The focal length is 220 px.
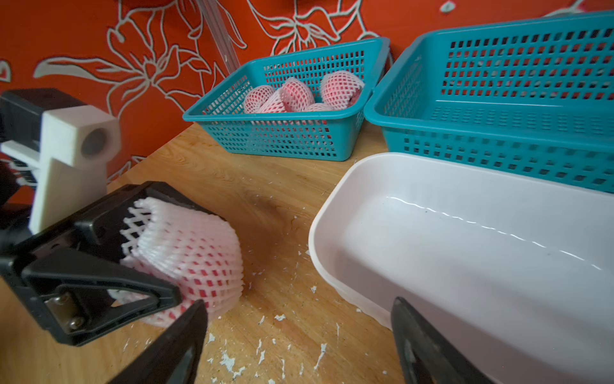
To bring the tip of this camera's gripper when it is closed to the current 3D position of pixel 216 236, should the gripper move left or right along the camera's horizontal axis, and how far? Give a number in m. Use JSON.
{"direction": "left", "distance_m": 0.065}

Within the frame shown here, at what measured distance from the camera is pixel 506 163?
8.15 inches

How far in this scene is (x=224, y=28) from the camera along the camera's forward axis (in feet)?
2.27

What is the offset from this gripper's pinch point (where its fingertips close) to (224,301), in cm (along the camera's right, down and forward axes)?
(-5.6, 2.7, 6.1)

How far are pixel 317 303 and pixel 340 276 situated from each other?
1.46 inches

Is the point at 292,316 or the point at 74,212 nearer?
the point at 74,212

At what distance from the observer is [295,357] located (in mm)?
202

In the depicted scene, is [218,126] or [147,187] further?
[218,126]

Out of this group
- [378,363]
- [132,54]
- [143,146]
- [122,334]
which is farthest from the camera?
[143,146]

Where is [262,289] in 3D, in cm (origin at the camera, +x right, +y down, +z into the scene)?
(-4.5, 11.3, 25.5)

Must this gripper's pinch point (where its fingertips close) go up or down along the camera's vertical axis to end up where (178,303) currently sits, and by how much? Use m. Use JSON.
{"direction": "down", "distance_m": 0.019}

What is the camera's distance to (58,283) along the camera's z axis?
0.423ft

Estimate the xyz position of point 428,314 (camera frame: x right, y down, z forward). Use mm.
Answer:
(117, 109, 196)

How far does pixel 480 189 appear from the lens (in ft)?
0.70

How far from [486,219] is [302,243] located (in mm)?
205

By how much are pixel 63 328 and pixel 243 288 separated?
0.508 feet

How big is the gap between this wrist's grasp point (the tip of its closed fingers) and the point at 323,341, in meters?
0.14

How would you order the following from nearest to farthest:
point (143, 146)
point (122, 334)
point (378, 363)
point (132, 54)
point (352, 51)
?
point (378, 363) → point (122, 334) → point (352, 51) → point (132, 54) → point (143, 146)

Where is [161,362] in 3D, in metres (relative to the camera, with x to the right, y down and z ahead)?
(-0.042, 0.049, 0.065)

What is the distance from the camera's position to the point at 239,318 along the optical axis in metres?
0.24

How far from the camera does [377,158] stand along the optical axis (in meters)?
0.26

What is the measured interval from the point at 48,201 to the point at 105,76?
22.69 inches

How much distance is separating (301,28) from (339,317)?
1.925 ft

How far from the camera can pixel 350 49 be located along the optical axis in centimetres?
44.1

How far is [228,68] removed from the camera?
77.2cm

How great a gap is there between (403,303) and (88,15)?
2.545ft

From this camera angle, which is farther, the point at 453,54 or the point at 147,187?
the point at 453,54
